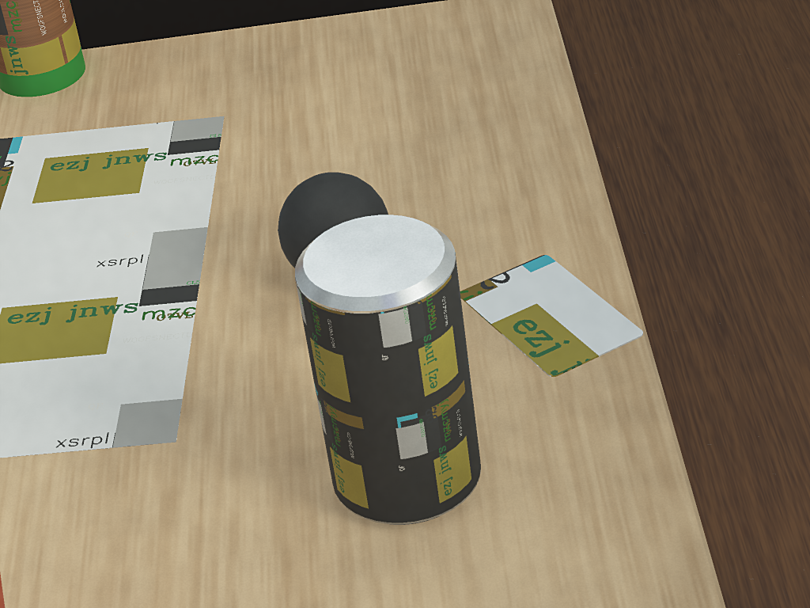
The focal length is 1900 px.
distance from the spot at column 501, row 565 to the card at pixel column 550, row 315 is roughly 0.172 meters
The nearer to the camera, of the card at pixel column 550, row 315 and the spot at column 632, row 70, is the card at pixel column 550, row 315.
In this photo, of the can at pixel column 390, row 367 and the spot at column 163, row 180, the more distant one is the spot at column 163, row 180.
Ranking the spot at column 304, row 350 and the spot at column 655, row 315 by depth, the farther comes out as the spot at column 655, row 315.
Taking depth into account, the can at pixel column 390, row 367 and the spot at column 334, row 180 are 0.203 meters apart.
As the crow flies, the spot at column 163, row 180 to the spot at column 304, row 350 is 0.191 meters.
